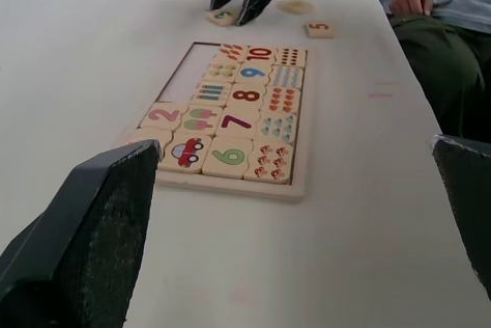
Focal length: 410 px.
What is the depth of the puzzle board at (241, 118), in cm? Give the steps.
Physical span ≈ 12.0 cm
Edges: (146, 109), (309, 125)
Apparent span = √((309 - 146)² + (125 - 109)²) = 164 px
Depth = focal length · physical span / apparent span = 410 · 12.0 / 164 = 30.0 cm
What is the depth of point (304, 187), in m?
0.243
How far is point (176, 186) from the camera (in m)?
0.244
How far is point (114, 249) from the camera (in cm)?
7.2
